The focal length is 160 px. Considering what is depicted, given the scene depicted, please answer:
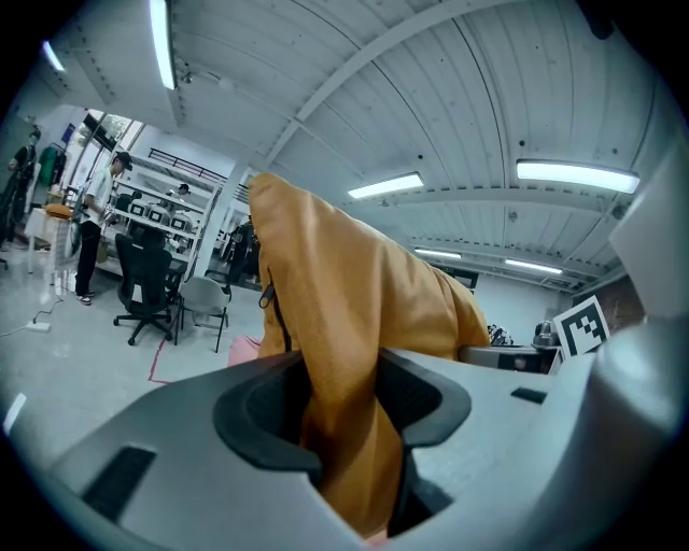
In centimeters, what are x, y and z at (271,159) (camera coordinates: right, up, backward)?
(-122.6, 196.2, -235.8)

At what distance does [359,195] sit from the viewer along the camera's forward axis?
2336 mm

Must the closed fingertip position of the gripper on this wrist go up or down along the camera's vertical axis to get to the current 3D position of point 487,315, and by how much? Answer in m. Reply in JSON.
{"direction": "down", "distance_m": 1.225}

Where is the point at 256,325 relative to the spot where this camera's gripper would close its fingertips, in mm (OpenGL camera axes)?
(-1364, -788, -2221)

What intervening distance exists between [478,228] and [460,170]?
1571 mm

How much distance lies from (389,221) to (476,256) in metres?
2.600

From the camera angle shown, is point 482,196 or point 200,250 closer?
point 482,196

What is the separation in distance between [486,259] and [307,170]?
4785mm

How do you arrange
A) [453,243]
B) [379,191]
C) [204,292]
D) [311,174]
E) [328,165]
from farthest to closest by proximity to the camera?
[453,243]
[311,174]
[328,165]
[379,191]
[204,292]

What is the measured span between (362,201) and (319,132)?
1.783m

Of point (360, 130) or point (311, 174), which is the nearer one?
point (360, 130)

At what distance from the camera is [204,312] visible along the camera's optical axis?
4.167ft

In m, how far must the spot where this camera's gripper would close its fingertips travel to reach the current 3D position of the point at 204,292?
1.655

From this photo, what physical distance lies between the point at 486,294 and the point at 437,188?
390.8 centimetres

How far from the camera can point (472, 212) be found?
2.196 meters

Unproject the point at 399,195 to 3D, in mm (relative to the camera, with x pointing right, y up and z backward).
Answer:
(1011, 1365, -2620)

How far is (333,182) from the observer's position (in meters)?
2.936

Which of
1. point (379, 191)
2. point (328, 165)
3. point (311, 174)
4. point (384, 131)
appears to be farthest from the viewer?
point (311, 174)

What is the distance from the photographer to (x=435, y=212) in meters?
2.708

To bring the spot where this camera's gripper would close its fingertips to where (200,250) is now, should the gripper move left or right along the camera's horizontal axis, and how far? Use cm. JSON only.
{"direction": "left", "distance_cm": 244.2}

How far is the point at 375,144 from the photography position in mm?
1713

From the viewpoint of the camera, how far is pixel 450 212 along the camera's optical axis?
2.485m

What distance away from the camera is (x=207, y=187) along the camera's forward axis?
1971mm

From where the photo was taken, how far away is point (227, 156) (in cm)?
216.6

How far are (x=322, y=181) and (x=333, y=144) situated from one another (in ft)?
3.718

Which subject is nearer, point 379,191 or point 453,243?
point 379,191

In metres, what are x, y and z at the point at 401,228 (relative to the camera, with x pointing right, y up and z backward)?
(1.538, 1.158, -4.060)
